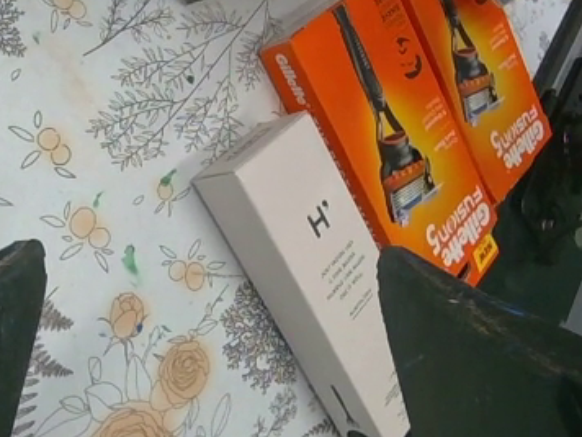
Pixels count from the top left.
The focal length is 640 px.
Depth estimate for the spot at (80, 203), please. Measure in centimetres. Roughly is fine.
26 centimetres
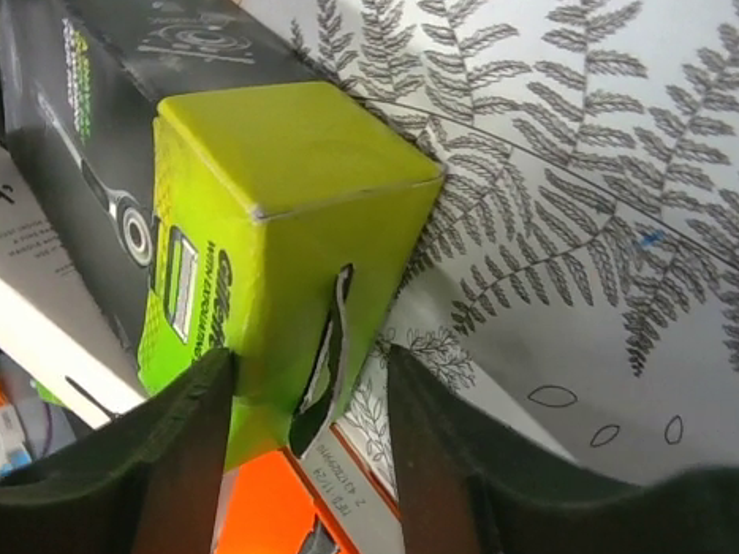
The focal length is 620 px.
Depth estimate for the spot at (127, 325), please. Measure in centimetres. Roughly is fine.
20 centimetres
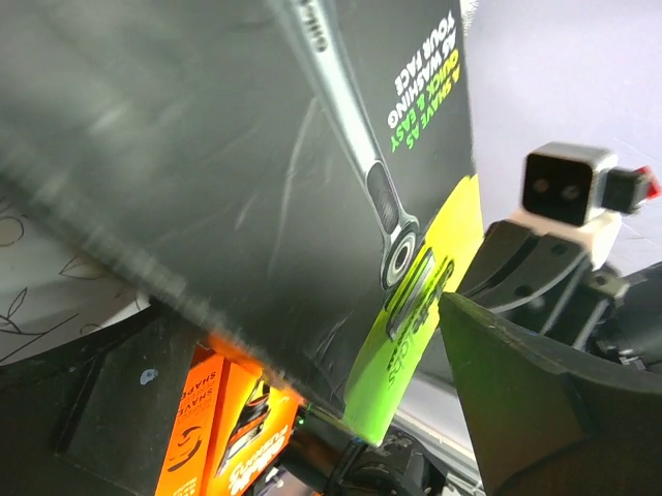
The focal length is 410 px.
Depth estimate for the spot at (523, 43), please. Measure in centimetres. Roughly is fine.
40 centimetres
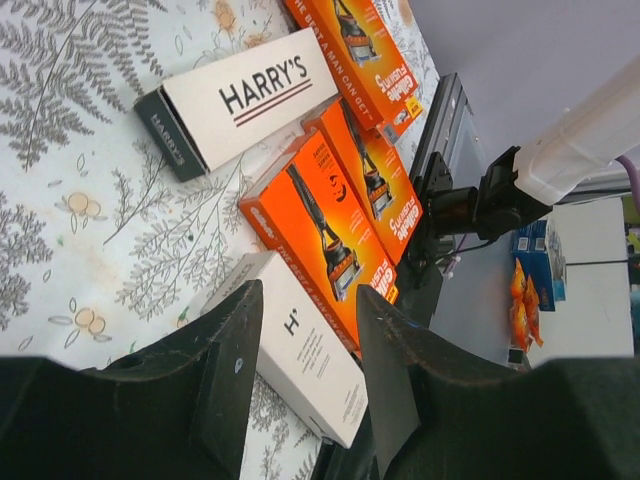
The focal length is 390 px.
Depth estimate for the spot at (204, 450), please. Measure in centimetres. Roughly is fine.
7 centimetres
